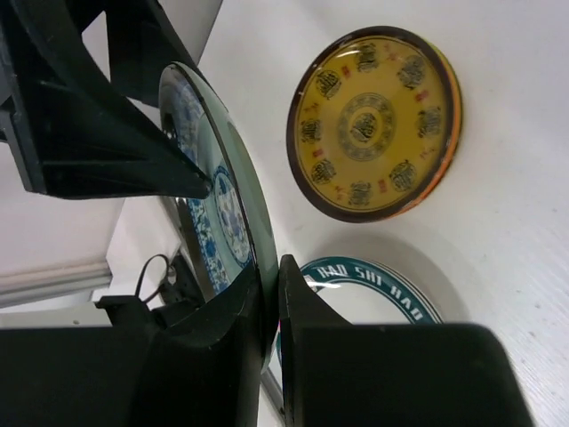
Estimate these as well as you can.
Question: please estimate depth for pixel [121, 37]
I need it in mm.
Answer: Around 199 millimetres

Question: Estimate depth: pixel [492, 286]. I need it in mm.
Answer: Around 245 millimetres

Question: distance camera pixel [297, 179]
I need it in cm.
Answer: Around 32.1 centimetres

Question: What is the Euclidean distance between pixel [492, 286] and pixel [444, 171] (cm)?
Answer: Around 8.8 centimetres

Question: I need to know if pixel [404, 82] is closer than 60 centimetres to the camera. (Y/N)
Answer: Y

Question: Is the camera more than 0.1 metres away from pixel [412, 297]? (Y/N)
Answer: Y

